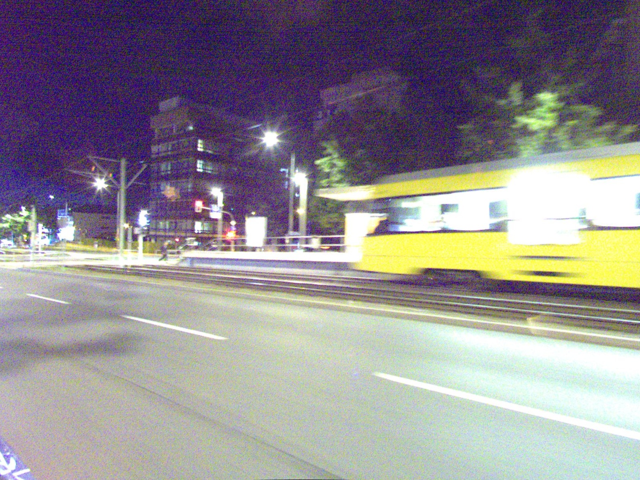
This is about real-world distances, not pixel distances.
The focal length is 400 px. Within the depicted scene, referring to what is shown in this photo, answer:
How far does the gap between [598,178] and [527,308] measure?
4.77 metres

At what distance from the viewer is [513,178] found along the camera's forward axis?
432 inches

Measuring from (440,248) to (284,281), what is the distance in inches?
272

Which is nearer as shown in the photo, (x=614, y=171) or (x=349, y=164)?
(x=614, y=171)

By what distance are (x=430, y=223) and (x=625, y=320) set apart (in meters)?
6.08

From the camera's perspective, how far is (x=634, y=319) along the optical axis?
799cm

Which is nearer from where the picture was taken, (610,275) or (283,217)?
(610,275)

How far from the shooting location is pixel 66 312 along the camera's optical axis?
8702 millimetres

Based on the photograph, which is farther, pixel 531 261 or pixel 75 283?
pixel 75 283

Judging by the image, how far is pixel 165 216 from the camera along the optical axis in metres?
78.4

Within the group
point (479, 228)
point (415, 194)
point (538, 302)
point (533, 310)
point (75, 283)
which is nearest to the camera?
point (533, 310)

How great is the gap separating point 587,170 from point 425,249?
4.57 m

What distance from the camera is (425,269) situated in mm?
12541

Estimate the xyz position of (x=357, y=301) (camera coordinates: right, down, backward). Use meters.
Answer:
(0.96, 1.54, -10.35)

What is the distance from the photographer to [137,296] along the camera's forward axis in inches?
431

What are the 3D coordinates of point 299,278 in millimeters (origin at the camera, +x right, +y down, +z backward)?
(-893, 1572, -16898)

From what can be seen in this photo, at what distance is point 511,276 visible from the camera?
11.2 meters

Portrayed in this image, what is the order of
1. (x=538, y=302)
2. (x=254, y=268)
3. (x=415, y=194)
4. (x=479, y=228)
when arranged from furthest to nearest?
(x=254, y=268), (x=415, y=194), (x=479, y=228), (x=538, y=302)

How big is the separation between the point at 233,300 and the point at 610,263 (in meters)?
8.95

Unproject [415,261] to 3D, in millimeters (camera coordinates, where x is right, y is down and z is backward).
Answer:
(3015, 642, -12755)

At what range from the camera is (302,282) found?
631 inches

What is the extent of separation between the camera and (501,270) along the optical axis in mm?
11098

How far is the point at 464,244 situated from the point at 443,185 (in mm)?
1878
